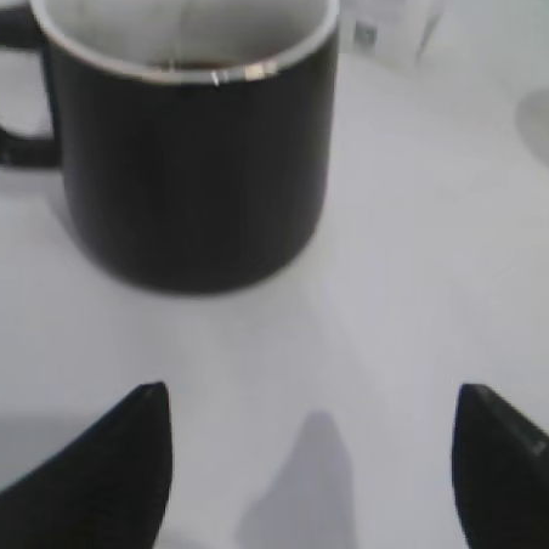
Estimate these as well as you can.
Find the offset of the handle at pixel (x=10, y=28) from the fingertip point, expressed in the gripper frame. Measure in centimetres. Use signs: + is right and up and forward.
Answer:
-8.1, 7.4, 7.3
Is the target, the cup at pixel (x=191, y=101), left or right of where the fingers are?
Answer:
left
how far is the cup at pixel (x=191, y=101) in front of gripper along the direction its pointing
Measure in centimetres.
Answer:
4.6
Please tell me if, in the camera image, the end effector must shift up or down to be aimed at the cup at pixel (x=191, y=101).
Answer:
up
